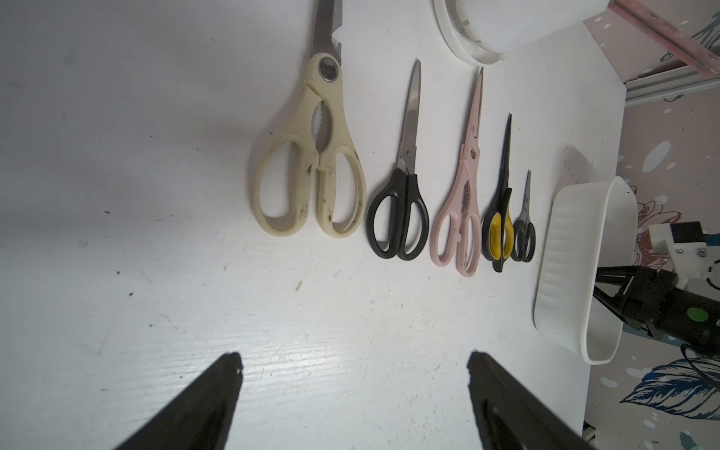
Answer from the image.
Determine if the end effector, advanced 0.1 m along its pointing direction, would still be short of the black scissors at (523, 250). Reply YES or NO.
YES
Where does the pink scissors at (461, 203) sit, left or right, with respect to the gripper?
right
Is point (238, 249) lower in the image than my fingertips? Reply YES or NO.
NO
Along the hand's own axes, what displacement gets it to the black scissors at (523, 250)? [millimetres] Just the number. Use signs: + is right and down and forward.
(227, 100, 225)
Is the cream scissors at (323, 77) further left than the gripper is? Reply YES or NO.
YES
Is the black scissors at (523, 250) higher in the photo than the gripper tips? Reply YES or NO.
YES
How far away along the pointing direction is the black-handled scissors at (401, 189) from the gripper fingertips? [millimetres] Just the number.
145
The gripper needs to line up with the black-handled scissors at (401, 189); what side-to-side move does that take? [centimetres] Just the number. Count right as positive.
3.9
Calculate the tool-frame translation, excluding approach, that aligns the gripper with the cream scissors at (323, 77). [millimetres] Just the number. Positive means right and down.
(-22, -92)
